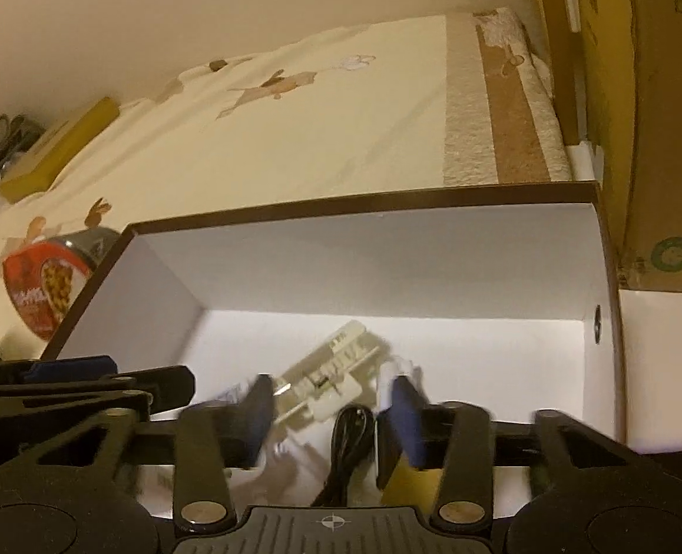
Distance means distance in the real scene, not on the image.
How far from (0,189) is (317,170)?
3.719 feet

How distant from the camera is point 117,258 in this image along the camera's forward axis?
1.071 ft

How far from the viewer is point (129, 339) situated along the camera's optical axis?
0.34 metres

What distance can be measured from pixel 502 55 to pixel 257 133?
38.6cm

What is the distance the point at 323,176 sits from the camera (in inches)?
19.58

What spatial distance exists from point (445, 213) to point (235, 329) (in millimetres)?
226

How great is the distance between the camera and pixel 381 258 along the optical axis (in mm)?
277

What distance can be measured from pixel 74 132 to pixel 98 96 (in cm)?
20.2

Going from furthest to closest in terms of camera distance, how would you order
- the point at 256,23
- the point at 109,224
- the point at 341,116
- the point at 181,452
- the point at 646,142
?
the point at 256,23 > the point at 109,224 > the point at 341,116 > the point at 646,142 > the point at 181,452

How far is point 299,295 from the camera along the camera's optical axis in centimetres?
34.1

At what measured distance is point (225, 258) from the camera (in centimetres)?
32.9

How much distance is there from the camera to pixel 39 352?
48.0 centimetres

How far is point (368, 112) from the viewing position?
565 mm

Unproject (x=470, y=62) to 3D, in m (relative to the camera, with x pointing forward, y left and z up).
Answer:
(0.561, -0.187, 0.307)

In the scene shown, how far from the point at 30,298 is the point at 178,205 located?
244 millimetres

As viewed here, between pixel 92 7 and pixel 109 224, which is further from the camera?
pixel 92 7

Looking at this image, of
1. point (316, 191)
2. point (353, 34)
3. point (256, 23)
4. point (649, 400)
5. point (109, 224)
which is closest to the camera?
point (649, 400)

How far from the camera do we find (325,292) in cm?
32.6

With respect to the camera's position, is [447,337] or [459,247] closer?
[459,247]

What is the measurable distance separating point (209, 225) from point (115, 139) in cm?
80.1

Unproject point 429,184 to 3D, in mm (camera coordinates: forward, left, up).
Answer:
(420, -87, 90)

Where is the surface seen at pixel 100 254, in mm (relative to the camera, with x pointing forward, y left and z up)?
(403, 245, 23)

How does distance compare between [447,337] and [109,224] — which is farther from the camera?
[109,224]
